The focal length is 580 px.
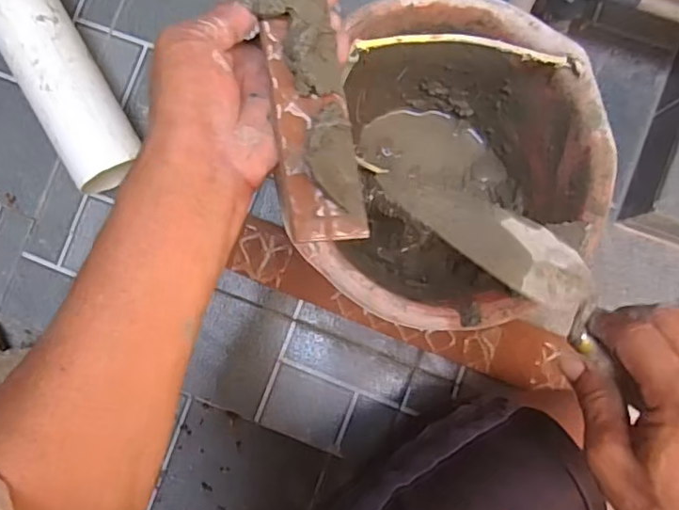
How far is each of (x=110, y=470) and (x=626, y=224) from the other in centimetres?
61.3

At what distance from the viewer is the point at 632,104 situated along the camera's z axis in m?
0.711

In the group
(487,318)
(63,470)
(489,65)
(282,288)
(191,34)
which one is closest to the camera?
(63,470)

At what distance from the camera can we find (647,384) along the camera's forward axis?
328mm

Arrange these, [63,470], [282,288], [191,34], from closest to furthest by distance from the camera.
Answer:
[63,470] → [191,34] → [282,288]

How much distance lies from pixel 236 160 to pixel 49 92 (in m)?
0.419

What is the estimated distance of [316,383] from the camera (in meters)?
0.684

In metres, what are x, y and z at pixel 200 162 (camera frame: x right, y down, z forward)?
(-0.077, -0.050, 0.312)

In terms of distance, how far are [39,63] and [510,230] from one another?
21.05 inches

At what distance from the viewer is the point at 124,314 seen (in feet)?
0.961

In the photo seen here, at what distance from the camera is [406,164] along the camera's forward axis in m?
0.683

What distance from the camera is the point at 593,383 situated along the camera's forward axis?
1.206 ft

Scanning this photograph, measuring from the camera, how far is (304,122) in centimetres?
34.4

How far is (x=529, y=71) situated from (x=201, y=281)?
0.387 meters

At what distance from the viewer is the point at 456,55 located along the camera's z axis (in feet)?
1.934

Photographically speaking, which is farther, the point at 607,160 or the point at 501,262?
the point at 607,160

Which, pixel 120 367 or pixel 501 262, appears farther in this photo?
pixel 501 262

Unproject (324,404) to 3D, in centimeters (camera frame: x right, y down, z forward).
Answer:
(-2.0, 17.6, 68.2)

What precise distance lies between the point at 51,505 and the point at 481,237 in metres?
0.275

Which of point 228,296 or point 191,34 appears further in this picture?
point 228,296

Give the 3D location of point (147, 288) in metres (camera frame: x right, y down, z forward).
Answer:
(-0.103, 0.018, 0.299)

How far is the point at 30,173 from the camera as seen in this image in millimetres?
712

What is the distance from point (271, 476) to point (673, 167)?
0.592 meters
